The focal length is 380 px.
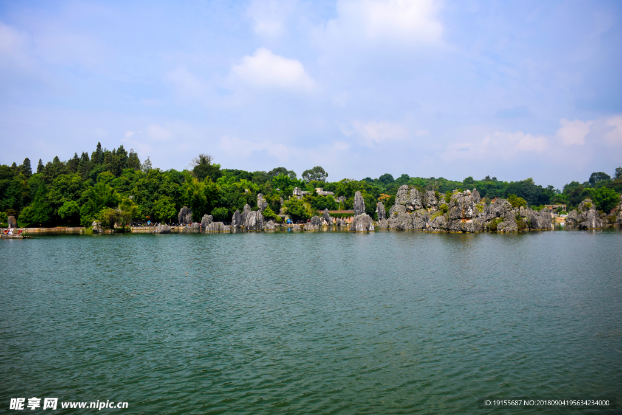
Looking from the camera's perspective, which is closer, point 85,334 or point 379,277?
point 85,334

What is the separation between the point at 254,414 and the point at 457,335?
8690 millimetres

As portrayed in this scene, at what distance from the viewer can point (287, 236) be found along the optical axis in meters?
71.2

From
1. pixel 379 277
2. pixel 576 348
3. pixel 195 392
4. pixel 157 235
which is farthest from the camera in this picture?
pixel 157 235

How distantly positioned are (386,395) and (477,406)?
2239mm

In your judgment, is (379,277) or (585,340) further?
(379,277)

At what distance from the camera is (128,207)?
7656cm

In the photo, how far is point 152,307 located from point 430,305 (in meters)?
13.6

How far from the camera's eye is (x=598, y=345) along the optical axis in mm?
13258

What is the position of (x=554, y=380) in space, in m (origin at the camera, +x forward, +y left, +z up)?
(10.77, -6.99, -4.95)

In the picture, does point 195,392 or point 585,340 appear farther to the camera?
point 585,340

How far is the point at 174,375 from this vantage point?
36.4ft

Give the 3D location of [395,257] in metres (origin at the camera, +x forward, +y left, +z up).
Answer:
(36.25, -8.11, -4.86)

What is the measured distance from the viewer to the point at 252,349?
1305 cm

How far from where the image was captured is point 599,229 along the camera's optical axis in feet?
260

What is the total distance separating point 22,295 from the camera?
20484 millimetres

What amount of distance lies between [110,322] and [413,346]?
12354mm

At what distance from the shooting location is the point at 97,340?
13.8 meters

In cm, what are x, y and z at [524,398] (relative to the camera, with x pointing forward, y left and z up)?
(985, -560, -500)

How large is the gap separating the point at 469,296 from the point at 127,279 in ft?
70.4

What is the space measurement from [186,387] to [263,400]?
7.56 feet

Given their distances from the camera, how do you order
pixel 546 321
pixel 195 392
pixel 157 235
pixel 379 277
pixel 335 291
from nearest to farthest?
pixel 195 392
pixel 546 321
pixel 335 291
pixel 379 277
pixel 157 235

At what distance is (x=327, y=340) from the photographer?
545 inches
